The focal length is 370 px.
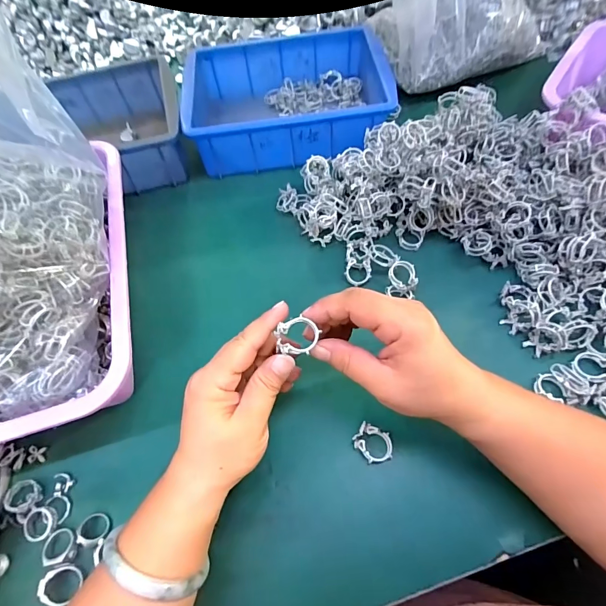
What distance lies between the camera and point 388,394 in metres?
0.24

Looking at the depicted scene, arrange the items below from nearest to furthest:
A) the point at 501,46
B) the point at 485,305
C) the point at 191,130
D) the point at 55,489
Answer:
1. the point at 55,489
2. the point at 485,305
3. the point at 191,130
4. the point at 501,46

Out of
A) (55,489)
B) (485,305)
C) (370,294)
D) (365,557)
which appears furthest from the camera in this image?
(485,305)

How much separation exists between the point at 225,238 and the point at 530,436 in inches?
13.39

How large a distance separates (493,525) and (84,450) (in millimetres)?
331

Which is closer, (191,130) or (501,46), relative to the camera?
(191,130)

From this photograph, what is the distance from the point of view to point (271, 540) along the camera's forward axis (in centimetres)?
27.1

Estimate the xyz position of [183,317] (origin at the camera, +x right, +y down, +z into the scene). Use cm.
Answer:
(-12.2, 1.5, 37.3)

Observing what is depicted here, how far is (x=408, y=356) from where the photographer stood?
0.23m

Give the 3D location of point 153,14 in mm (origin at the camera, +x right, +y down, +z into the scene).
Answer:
(-261, -502, 639)

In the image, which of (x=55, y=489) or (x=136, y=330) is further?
(x=136, y=330)

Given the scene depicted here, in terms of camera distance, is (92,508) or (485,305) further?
(485,305)

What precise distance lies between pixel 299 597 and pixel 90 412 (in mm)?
194

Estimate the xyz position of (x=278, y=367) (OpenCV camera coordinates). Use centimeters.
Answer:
(-1.7, 4.4, 24.9)

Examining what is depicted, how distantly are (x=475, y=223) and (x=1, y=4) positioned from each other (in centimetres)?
73.4

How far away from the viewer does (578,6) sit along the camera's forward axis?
49.9 centimetres

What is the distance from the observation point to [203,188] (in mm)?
461

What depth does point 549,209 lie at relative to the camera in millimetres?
350

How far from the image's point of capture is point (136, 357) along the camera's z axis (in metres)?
0.35

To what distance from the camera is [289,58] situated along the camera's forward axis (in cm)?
49.9

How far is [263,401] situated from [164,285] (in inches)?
8.37

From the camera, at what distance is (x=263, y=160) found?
44.8cm

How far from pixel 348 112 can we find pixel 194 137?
0.572 feet
